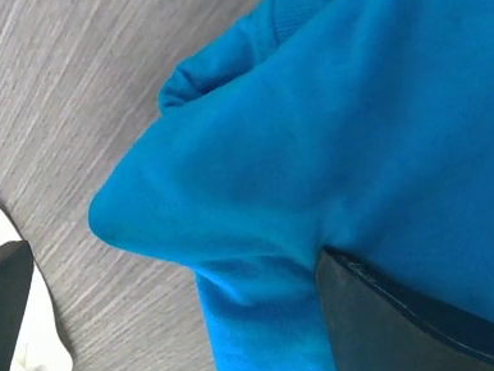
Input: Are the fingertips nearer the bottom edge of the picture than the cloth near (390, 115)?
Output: yes
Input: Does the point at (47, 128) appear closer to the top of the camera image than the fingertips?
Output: yes
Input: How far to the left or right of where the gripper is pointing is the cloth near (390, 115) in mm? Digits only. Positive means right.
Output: 51
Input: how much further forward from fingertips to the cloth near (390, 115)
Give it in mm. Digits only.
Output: 7
